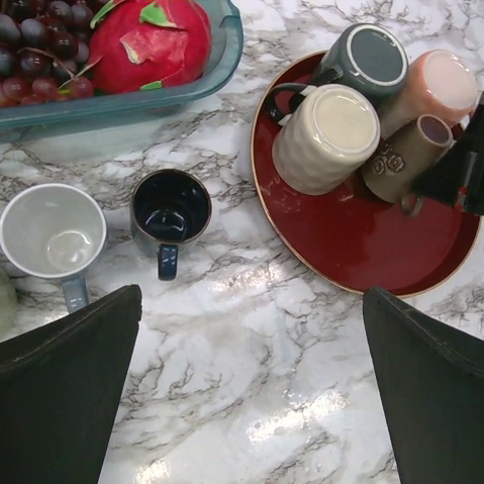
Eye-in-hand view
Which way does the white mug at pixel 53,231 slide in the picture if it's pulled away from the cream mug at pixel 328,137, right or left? left
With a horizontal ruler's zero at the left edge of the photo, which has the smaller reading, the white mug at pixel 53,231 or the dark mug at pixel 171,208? the white mug
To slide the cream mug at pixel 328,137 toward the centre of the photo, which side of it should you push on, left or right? right
